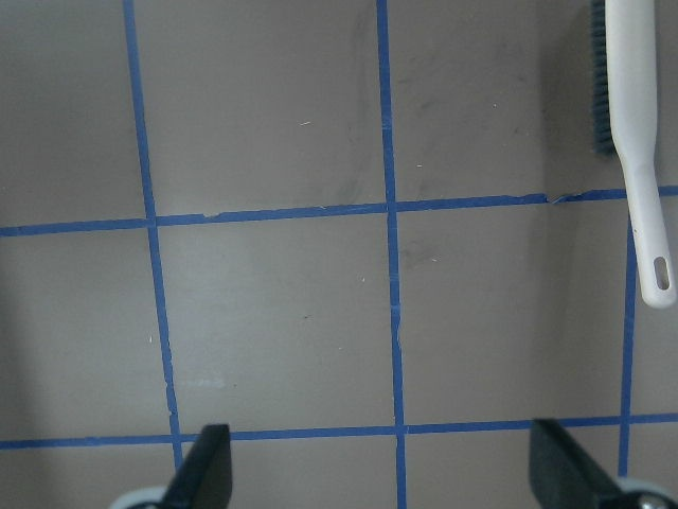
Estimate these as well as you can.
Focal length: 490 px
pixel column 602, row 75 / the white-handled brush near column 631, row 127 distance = 70 mm.
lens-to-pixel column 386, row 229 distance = 493 mm.
